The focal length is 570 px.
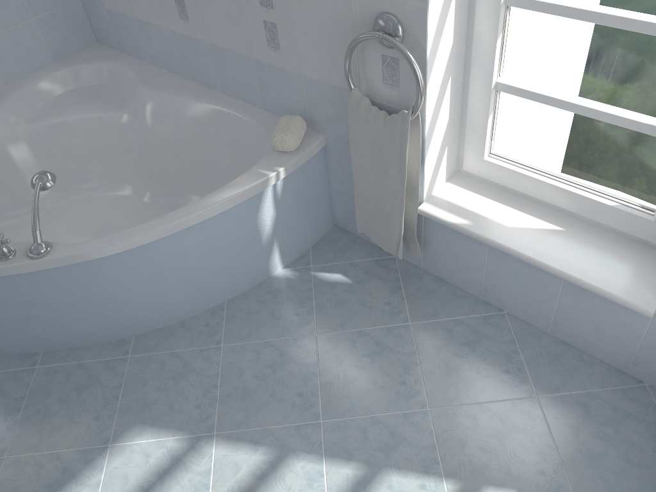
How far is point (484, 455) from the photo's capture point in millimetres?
1631

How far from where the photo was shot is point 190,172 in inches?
98.7

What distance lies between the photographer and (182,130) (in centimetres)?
243

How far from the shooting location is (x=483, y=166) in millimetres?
1911

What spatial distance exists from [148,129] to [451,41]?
1.41 metres

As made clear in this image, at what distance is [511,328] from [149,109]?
1728 millimetres

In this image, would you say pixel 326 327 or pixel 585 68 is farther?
pixel 326 327

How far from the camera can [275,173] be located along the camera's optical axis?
76.8 inches

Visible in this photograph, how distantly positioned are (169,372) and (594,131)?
1.53 m

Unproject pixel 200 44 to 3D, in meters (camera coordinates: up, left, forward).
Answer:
(0.81, 0.51, 2.28)

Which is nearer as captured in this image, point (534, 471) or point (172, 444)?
point (534, 471)

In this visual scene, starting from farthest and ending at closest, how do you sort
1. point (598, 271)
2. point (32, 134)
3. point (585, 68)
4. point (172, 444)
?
point (32, 134), point (172, 444), point (598, 271), point (585, 68)

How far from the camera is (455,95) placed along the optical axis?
179 centimetres

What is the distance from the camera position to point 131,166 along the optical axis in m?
2.61

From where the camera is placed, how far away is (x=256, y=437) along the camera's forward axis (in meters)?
1.74

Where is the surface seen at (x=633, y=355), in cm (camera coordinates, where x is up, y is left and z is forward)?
(-33, -92, 171)

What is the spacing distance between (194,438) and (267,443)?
233 millimetres

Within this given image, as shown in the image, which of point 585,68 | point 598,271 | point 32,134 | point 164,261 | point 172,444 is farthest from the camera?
point 32,134

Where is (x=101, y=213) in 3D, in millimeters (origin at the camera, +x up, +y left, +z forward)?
(146, 1025, 2572)

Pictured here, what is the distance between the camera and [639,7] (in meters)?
1.33

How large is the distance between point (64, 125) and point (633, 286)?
235cm

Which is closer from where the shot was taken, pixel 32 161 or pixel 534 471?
pixel 534 471

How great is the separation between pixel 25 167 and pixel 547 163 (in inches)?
86.4
